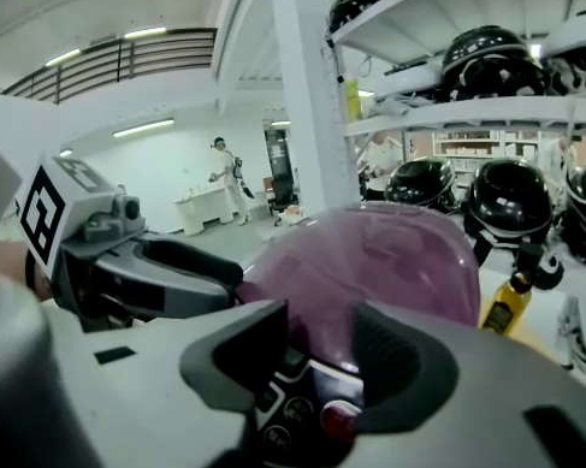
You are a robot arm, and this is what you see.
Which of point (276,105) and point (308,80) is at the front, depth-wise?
point (308,80)

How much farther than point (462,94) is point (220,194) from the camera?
347 centimetres

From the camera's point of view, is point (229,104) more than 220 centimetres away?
yes

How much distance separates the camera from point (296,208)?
204 centimetres

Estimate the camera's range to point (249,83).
243 centimetres

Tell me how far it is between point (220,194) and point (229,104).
205 centimetres

